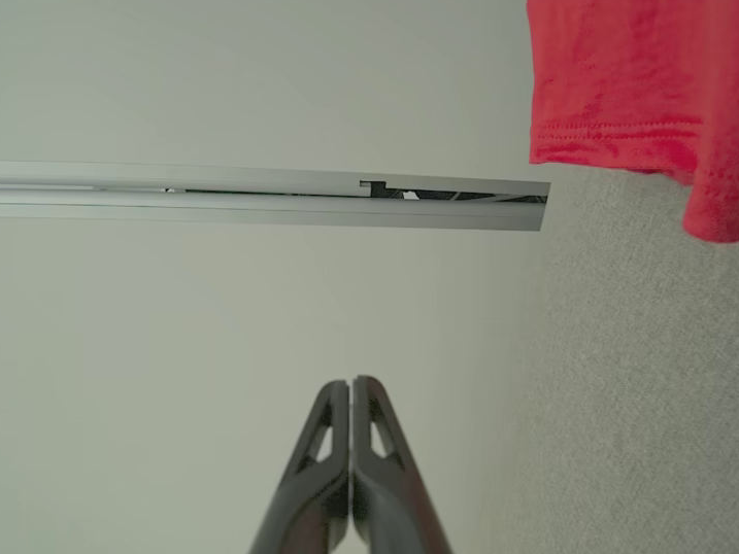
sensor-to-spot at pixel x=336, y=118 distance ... 66 centimeters
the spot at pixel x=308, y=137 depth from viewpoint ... 67 centimeters
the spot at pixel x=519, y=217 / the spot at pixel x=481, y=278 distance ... 10 centimeters
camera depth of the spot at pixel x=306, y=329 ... 77 centimeters
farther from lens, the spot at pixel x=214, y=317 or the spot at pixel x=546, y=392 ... The spot at pixel x=214, y=317
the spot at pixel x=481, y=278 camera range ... 74 centimeters
